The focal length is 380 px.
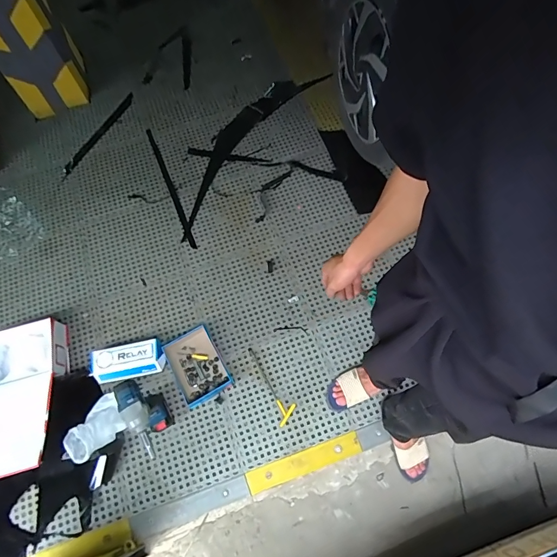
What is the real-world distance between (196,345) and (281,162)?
907 mm

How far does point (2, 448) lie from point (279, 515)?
34.74 inches

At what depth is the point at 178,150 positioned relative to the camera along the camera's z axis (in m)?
1.792

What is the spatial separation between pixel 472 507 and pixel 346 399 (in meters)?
0.525

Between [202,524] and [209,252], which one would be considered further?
[209,252]

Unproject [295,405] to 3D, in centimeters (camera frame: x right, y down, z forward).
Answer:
(5.9, 43.2, 127.9)

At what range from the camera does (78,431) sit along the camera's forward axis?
1.216 metres

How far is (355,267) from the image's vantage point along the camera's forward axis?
65.8 cm

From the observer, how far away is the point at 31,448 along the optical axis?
1.141m

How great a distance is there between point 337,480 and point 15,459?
994 mm

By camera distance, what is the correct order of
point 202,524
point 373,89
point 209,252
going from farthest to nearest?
1. point 209,252
2. point 373,89
3. point 202,524

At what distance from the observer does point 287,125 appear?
1828 millimetres

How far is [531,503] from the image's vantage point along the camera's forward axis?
46.73 inches

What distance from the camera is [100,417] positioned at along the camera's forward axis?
49.85 inches

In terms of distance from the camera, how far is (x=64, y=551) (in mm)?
1152

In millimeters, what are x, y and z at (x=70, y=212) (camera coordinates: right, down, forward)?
(-932, -296, 1693)

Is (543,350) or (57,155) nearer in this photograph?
(543,350)

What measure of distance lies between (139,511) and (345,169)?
5.111 ft

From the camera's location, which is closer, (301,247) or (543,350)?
(543,350)

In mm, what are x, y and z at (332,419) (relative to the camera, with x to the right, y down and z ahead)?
(182, 477, 1275)

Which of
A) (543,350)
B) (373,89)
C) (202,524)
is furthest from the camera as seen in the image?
(373,89)

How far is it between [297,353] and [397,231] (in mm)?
901

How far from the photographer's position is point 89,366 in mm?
1381
